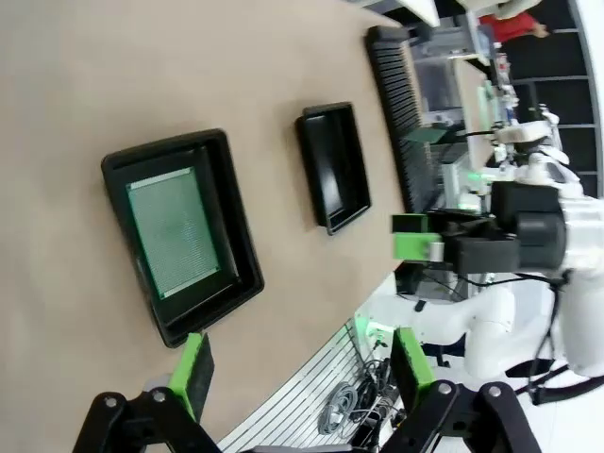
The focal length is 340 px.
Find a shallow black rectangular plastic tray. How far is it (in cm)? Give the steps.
Position in the image: (332, 153)
Edges: (321, 106), (347, 224)
Apparent span = √((347 - 321)² + (224 - 106)²) = 121 px
Physical span ≈ 18.9 cm
Distance = focal length × physical span / apparent span = 340 × 18.9 / 121 = 53.1 cm
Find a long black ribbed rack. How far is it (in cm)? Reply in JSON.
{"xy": [382, 40], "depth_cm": 64.0}
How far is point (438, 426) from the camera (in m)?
0.081
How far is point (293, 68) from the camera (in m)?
0.469
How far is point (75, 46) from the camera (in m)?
0.231
